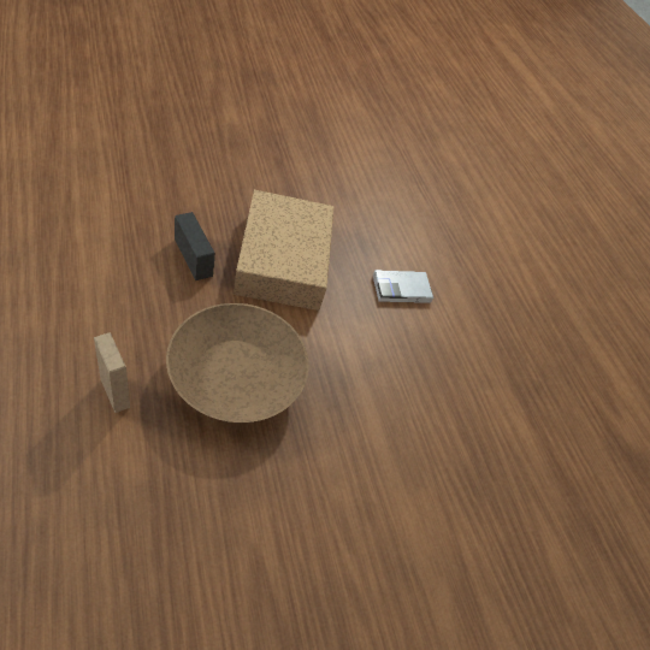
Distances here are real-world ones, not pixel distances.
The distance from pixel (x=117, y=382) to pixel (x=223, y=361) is 0.091 m.
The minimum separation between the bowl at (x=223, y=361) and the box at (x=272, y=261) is 0.029 m.
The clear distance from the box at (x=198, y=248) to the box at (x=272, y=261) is 0.020 m.
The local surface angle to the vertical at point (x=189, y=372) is 53 degrees.
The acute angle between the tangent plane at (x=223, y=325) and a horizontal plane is 41 degrees.
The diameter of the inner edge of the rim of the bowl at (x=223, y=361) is 0.103 m.
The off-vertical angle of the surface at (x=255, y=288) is 0 degrees.
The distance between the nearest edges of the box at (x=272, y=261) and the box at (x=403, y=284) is 0.048 m.
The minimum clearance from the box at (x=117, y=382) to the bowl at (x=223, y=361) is 0.029 m.
